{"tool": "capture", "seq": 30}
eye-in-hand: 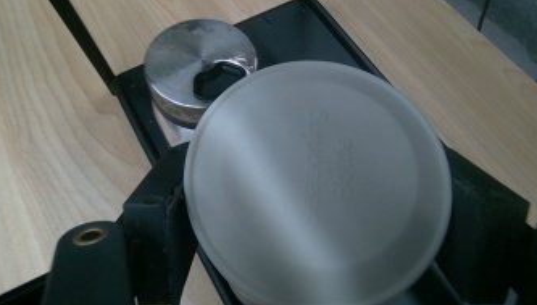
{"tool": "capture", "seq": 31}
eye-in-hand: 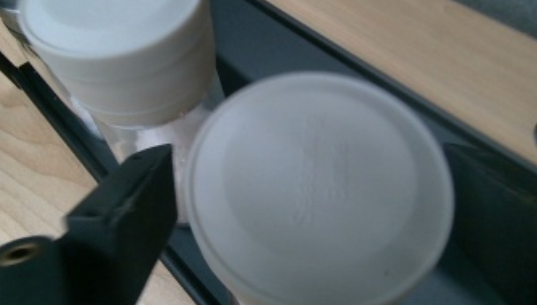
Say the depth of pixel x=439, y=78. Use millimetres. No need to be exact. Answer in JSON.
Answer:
{"result_mm": 284}
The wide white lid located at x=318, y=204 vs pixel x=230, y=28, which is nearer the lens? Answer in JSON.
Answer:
{"result": "wide white lid located at x=318, y=204"}
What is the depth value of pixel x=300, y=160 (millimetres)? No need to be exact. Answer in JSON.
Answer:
{"result_mm": 77}
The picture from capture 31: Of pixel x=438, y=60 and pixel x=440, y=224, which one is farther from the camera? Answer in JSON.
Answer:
{"result": "pixel x=438, y=60"}
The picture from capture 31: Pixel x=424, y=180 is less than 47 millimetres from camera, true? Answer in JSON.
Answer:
{"result": false}
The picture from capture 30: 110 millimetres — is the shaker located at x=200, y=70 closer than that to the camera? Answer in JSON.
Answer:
{"result": false}
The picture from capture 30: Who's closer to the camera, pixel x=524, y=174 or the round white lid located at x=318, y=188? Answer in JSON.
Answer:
{"result": "round white lid located at x=318, y=188"}
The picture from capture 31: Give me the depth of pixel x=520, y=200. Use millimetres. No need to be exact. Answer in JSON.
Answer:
{"result_mm": 69}
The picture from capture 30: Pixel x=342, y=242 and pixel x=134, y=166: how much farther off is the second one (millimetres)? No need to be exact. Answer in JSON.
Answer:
{"result_mm": 206}
